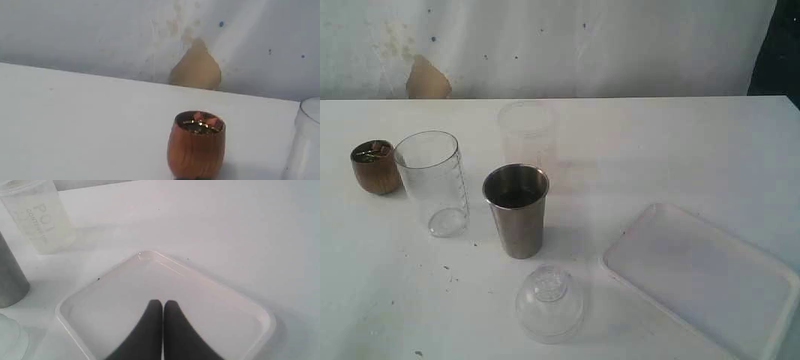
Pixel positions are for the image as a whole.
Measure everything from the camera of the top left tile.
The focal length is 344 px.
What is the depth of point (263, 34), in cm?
72.6
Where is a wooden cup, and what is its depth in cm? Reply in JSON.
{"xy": [196, 145], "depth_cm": 40.5}
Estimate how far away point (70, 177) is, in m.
0.42
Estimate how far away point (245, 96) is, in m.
0.75
